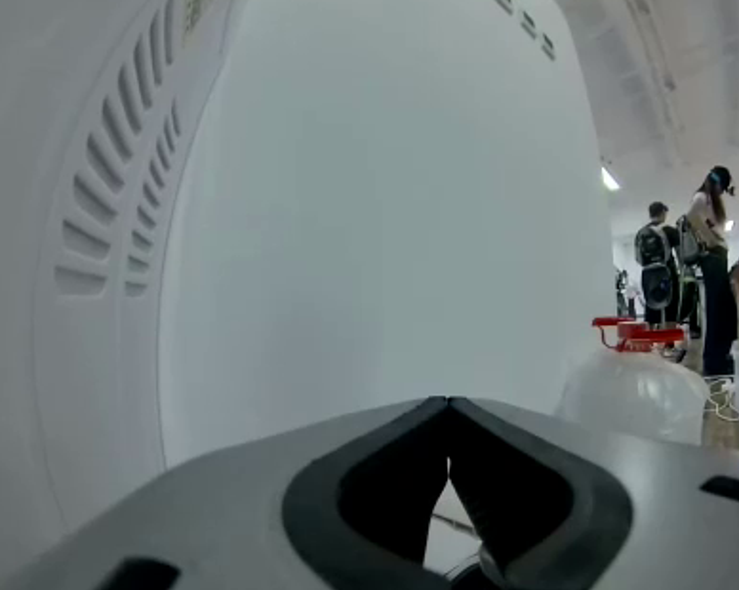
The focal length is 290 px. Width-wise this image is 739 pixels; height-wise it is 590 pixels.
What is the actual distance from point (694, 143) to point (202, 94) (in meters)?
6.469

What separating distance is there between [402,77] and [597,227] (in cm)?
83.4

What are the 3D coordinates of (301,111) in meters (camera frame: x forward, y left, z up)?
(0.290, 0.085, 0.202)

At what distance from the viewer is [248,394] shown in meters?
0.268

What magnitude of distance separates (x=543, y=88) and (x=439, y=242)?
2.281 ft

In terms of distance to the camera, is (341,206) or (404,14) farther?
(404,14)

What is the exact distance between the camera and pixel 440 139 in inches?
15.39

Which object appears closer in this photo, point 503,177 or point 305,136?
point 305,136

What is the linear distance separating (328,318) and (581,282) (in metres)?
0.714

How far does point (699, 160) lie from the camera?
108.23 inches

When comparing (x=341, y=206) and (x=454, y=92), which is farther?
(x=454, y=92)

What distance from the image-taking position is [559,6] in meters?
0.832

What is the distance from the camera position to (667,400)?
30.4 cm

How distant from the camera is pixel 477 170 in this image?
0.432 meters

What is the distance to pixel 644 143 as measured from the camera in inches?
119.96

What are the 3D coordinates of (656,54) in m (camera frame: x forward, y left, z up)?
(1.510, -3.100, 2.746)

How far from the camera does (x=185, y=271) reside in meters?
0.245

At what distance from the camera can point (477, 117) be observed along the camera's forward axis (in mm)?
438

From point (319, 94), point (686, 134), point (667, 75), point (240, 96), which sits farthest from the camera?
point (686, 134)

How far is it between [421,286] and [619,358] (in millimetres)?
401

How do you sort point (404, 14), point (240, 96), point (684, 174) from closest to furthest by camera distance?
point (240, 96)
point (404, 14)
point (684, 174)

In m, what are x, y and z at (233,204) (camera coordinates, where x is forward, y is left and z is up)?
(0.263, 0.131, 0.082)

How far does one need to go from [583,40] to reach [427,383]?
153.06 inches
